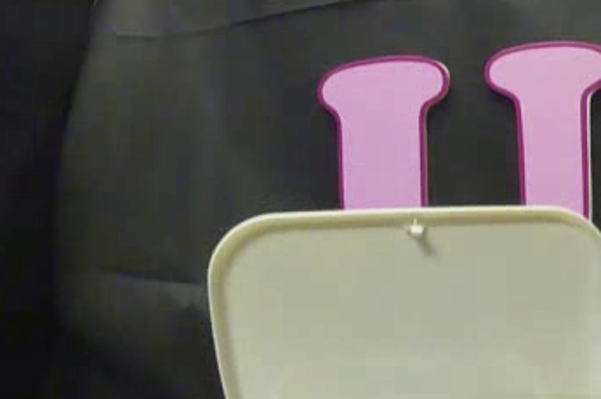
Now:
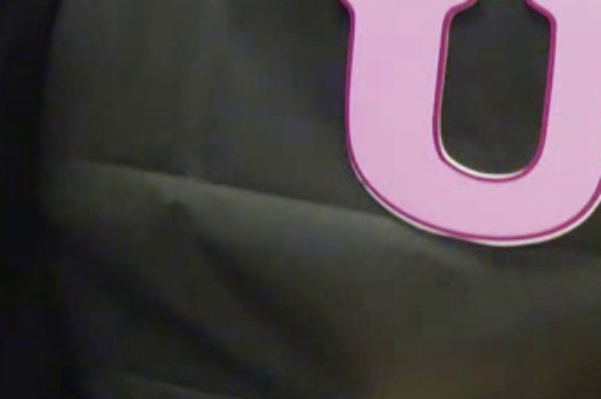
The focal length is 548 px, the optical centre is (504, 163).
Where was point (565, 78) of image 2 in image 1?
[535, 152]
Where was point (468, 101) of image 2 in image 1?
[450, 186]
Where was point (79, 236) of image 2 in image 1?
[99, 343]
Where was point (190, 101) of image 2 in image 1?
[196, 209]
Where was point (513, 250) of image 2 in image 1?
hidden
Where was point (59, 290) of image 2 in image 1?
[83, 396]
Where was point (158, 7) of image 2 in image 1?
[159, 124]
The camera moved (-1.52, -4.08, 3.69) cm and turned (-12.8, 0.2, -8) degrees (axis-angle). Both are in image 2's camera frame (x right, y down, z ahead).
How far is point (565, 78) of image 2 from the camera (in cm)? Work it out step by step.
In image 1: (535, 152)
Lens distortion: too large to triangulate
Depth by eye ≈ 47.1 cm
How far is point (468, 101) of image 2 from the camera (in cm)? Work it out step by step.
In image 1: (450, 186)
Lens distortion: too large to triangulate
Depth by eye ≈ 50.3 cm
